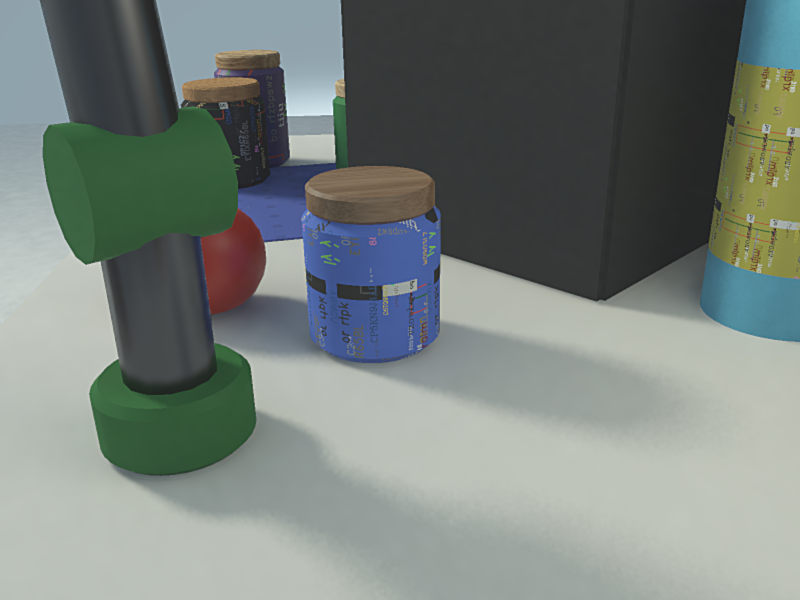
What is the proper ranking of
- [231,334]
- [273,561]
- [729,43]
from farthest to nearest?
[729,43], [231,334], [273,561]

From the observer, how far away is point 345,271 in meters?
0.41

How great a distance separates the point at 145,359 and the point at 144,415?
2.4 centimetres

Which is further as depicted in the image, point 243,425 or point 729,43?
point 729,43

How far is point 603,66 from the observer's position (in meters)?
0.45

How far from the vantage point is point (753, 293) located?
0.45 meters

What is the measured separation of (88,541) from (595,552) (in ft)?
0.66

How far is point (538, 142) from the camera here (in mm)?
499

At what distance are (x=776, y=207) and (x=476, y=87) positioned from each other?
20.8 centimetres

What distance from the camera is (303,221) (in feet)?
1.39

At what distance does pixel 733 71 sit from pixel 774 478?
340 millimetres

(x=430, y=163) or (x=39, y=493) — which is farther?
(x=430, y=163)

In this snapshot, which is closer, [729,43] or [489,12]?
[489,12]

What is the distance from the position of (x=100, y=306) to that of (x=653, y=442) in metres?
0.37

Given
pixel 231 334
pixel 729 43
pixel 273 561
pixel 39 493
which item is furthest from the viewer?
pixel 729 43

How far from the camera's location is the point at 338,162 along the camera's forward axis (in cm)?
82.3

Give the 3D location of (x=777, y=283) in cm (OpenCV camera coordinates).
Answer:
(22.0, -1.0, 44.0)

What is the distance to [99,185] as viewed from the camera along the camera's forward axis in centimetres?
28.4

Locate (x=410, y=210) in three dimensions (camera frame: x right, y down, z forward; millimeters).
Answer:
(6, -48, 403)

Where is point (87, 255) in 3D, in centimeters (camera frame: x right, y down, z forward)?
(-12.5, -1.8, 30.3)

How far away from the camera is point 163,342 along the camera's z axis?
0.33m

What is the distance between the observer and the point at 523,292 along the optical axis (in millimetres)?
526

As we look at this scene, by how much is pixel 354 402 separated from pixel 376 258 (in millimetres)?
77
